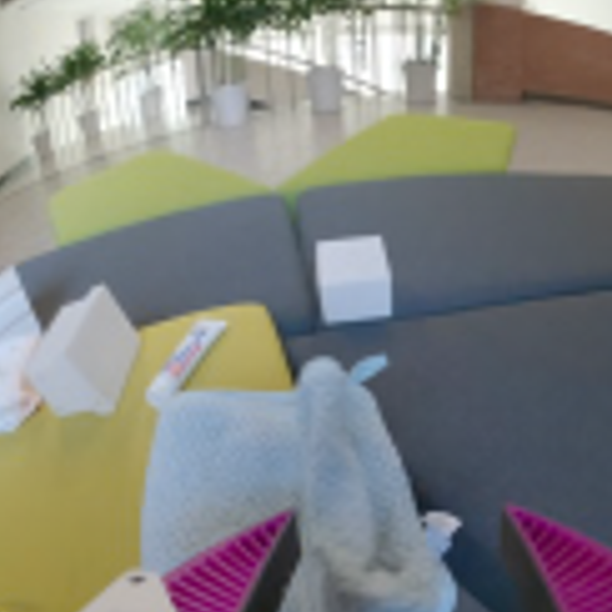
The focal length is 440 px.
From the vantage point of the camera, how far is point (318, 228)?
726mm

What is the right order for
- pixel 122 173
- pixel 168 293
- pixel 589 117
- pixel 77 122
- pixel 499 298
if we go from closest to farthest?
1. pixel 499 298
2. pixel 168 293
3. pixel 122 173
4. pixel 589 117
5. pixel 77 122

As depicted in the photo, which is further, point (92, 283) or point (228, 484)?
point (92, 283)

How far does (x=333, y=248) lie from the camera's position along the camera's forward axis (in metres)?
0.535

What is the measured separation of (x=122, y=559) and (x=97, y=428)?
13.7cm

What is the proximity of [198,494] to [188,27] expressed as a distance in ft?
13.230

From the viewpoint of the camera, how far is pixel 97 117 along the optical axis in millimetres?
5027

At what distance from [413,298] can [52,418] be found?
1.437 ft

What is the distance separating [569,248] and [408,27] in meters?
4.349

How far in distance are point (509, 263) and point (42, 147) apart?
20.329ft

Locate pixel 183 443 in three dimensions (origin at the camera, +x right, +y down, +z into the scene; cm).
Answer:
(-8.6, 9.0, 27.9)

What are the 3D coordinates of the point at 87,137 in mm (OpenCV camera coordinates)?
(-3088, -2318, 5131)

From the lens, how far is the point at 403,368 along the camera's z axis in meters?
0.433

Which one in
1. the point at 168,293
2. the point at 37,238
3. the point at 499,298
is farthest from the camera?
the point at 37,238

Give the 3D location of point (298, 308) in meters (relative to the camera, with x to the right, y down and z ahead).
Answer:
(-0.010, 0.003, 0.560)

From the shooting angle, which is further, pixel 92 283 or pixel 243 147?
pixel 243 147

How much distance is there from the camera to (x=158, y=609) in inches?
3.24

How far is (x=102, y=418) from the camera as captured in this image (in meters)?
0.368

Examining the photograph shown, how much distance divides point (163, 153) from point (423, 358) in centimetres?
131.3

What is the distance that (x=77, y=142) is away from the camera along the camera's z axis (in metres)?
5.168

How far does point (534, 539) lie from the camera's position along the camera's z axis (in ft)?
0.345

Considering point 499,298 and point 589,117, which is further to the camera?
point 589,117

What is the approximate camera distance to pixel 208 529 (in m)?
0.239
